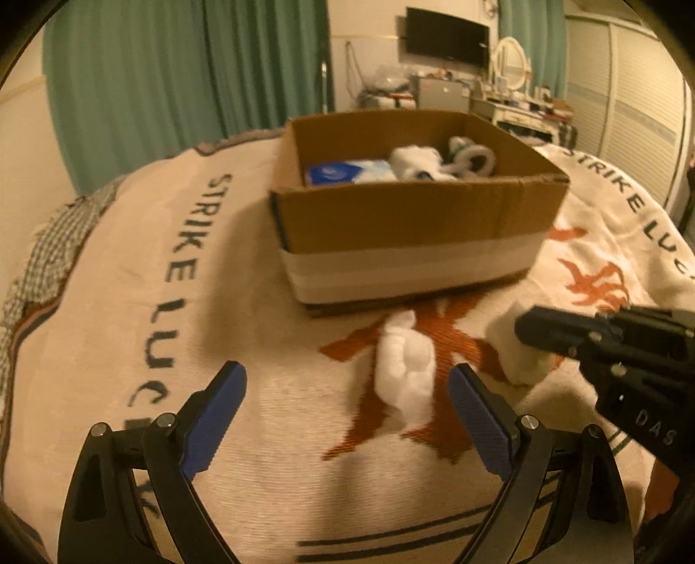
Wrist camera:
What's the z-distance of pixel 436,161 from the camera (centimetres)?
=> 25.4 centimetres
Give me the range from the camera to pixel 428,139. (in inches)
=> 10.6 inches
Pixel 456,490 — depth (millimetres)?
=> 111 millimetres
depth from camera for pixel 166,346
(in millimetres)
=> 198 millimetres
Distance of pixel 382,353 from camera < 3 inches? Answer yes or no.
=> no
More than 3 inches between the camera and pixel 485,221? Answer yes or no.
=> yes
